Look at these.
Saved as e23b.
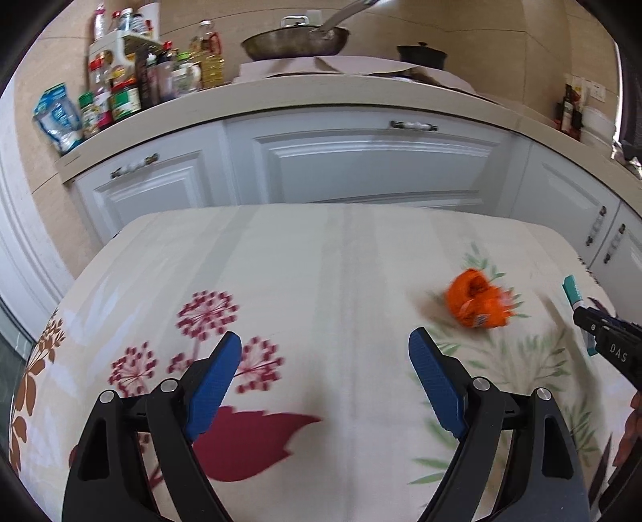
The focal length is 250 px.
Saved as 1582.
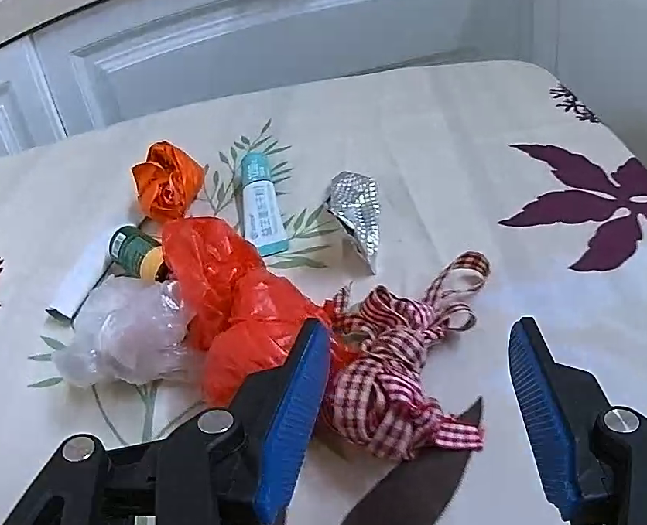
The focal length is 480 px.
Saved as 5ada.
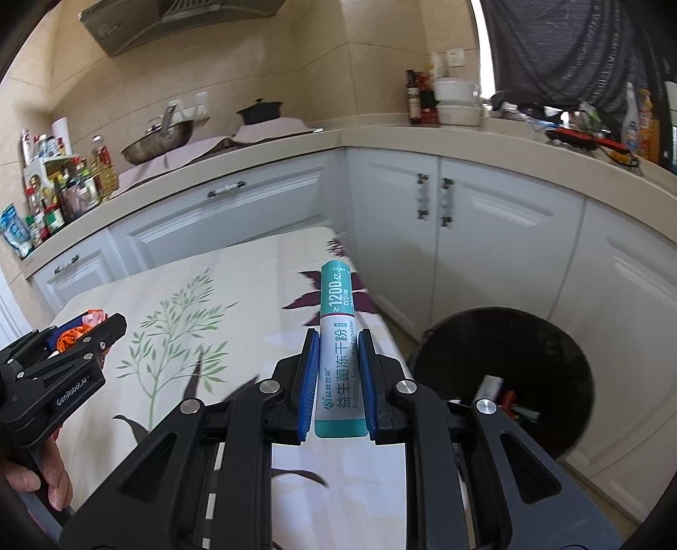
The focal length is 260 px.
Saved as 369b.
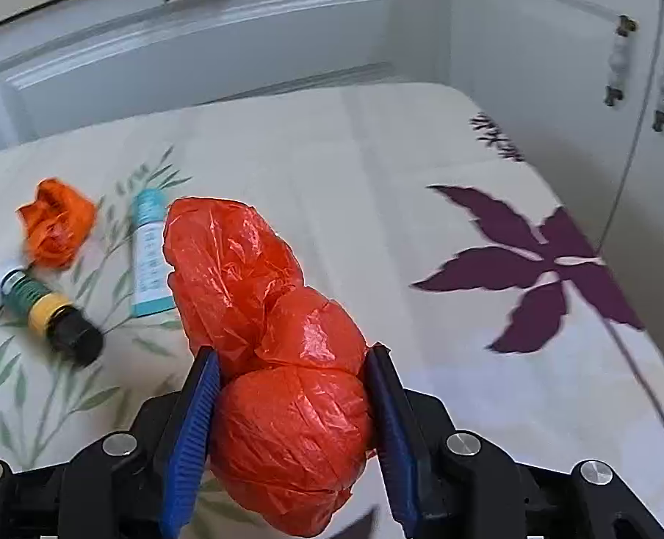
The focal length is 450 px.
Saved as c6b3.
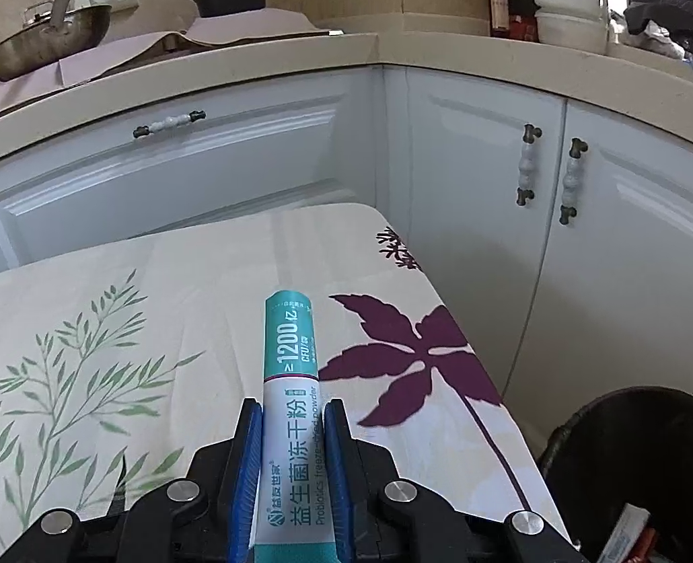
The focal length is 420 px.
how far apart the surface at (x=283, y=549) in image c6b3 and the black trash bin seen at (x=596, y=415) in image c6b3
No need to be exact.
30 cm
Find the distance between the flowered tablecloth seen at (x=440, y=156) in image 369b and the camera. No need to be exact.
28 cm
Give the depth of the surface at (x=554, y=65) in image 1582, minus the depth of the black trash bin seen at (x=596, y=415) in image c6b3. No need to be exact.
43 cm
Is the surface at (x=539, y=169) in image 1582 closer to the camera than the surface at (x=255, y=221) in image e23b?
yes
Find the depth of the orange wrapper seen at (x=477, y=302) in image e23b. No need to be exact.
15 cm
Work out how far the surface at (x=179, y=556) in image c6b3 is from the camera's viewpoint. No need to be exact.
6 cm
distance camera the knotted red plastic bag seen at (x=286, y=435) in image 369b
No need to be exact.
9 cm
